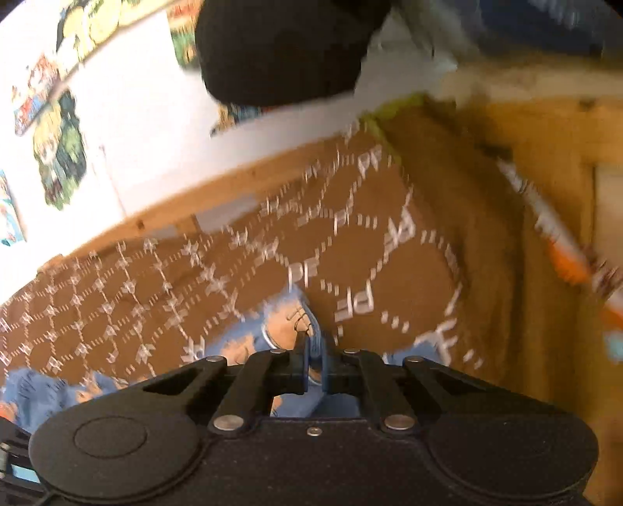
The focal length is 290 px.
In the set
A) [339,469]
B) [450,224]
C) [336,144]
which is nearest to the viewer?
[339,469]

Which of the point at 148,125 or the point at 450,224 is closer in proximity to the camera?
the point at 450,224

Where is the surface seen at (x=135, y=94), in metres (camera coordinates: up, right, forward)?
(0.403, -0.414, 0.483)

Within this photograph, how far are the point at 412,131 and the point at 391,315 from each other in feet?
0.73

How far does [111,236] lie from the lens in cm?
55.7

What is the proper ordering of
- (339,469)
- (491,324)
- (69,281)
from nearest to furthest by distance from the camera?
(339,469), (491,324), (69,281)

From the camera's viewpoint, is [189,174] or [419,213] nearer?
[419,213]

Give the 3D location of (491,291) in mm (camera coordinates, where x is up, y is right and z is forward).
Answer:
(-14, 116, 169)

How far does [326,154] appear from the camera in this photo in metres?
0.41

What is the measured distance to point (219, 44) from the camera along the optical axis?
9.69 inches

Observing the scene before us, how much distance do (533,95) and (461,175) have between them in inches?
5.78

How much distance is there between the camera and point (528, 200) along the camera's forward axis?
0.666 feet

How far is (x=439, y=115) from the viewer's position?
30.6 centimetres

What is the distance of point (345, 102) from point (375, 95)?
6.0 cm

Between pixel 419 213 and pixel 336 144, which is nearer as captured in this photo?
pixel 419 213

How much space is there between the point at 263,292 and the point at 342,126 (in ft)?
1.29

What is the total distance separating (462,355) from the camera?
0.15 metres

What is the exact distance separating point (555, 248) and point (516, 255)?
3.3 cm

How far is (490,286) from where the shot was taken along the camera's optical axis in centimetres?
17.2

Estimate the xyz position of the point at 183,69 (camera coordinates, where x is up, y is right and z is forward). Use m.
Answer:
(0.427, -0.282, 0.467)

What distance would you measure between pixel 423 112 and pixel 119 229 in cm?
63.5

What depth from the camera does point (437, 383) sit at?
2.87 inches

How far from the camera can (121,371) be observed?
1.058 feet
